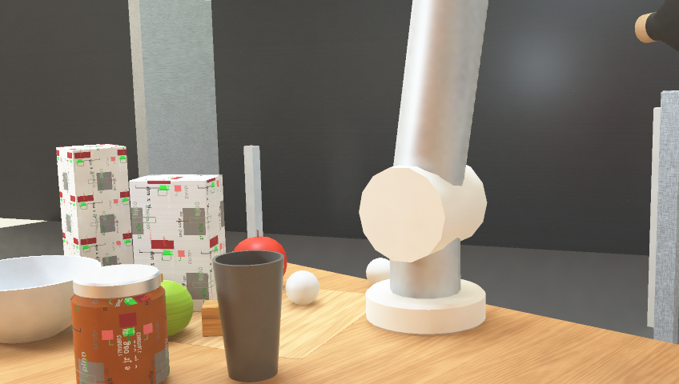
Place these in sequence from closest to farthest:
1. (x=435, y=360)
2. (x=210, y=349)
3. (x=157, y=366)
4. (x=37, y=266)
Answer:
(x=157, y=366)
(x=435, y=360)
(x=210, y=349)
(x=37, y=266)

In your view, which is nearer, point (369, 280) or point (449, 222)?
point (449, 222)

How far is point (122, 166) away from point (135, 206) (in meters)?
0.08

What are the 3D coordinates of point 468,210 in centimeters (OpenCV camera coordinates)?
(14.3, 2.1, 87.3)

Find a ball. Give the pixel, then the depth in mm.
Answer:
(378, 270), 1041 mm

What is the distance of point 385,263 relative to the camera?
3.433ft

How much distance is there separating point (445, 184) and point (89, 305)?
0.39m

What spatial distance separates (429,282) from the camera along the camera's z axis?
34.24 inches

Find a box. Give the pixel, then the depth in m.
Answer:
(95, 202), 0.996 m

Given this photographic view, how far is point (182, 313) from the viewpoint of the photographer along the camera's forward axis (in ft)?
2.81

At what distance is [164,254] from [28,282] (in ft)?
0.56

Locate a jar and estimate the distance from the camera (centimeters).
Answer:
(120, 326), 69.2 centimeters

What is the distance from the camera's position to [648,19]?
0.81 metres

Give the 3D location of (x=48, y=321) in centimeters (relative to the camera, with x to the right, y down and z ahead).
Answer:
(-31.3, 13.9, 84.3)

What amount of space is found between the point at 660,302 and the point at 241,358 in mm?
1563

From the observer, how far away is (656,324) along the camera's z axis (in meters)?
2.01

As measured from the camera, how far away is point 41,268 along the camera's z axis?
972 mm

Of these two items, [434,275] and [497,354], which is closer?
[497,354]

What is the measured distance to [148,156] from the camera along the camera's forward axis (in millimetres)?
2883

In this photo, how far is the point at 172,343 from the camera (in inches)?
33.45

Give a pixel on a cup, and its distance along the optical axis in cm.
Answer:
(250, 311), 71.7 cm
